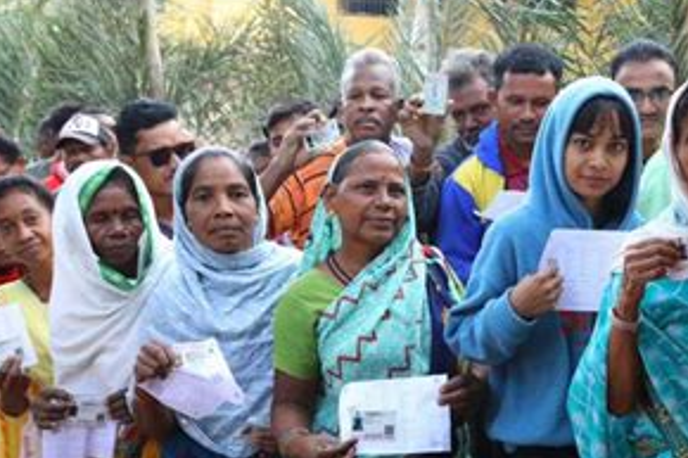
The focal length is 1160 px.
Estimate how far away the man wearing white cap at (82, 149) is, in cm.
469.1
